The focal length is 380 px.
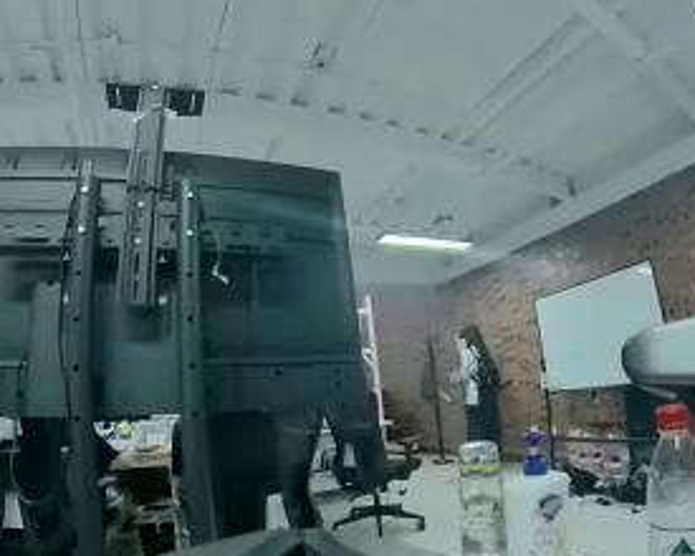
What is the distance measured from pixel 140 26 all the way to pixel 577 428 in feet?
16.871

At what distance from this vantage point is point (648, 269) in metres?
3.037

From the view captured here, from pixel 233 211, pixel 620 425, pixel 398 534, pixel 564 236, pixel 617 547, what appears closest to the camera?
pixel 233 211

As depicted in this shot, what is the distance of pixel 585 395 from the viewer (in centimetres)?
365.3

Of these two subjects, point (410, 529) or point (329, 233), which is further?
point (410, 529)

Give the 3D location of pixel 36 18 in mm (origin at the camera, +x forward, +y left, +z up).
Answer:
(1653, 1756, 1623)

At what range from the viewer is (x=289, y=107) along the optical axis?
9.603ft

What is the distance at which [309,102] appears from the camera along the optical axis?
294.5 centimetres

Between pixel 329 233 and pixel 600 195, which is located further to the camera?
pixel 600 195

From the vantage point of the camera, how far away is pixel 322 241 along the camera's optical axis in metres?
1.214

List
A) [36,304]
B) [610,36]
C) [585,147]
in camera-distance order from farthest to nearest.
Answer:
[585,147] → [610,36] → [36,304]

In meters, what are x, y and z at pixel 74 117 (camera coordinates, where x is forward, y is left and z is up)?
(2.218, 1.844, 1.183)

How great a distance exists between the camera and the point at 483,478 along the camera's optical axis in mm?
559

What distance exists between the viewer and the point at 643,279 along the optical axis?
3.074m

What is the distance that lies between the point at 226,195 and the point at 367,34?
1948 millimetres

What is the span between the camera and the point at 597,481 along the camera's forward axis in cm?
294.8

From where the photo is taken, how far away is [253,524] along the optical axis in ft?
4.731

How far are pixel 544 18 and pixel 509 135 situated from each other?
138.8cm

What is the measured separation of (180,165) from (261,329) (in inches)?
22.29

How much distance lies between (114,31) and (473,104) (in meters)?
2.750

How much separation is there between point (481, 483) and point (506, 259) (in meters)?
5.296

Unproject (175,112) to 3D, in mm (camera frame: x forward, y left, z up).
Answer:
(1081, 513, 525)

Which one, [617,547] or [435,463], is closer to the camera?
[617,547]
